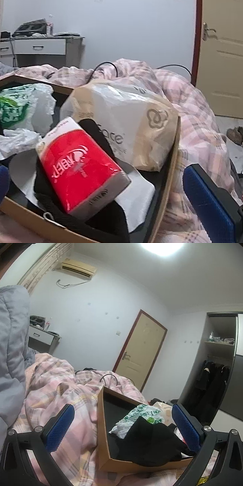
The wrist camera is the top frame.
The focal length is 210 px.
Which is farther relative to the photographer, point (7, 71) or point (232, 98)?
point (232, 98)

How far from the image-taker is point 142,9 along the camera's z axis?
198.0cm

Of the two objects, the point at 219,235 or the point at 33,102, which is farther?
the point at 33,102

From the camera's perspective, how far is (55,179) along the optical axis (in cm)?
15.5

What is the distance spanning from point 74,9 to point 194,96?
78.09 inches

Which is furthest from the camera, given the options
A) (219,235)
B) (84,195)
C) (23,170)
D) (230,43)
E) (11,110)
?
(230,43)

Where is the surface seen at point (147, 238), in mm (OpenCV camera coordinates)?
(24, 95, 150)

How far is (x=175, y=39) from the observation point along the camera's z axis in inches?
81.04

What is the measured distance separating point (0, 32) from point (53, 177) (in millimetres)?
2257

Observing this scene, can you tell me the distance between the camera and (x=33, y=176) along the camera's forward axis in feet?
0.636

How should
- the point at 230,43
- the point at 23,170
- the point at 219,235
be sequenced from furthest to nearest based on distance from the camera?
the point at 230,43
the point at 23,170
the point at 219,235

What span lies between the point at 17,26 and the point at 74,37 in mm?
935

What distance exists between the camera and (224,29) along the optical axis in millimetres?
1923

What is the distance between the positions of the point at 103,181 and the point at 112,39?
2.199 meters

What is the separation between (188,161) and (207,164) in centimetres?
5.2

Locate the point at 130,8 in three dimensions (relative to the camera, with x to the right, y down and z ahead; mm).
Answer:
(122, -1193, 1991)

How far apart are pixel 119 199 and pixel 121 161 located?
0.054 meters

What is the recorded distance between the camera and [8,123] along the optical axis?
0.219m

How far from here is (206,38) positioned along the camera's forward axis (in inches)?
78.56

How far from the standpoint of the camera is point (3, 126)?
217 millimetres

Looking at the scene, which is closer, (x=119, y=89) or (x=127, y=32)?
(x=119, y=89)

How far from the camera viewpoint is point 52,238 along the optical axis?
13.4 centimetres

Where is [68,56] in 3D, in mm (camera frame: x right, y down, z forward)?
(-510, -629, 1915)
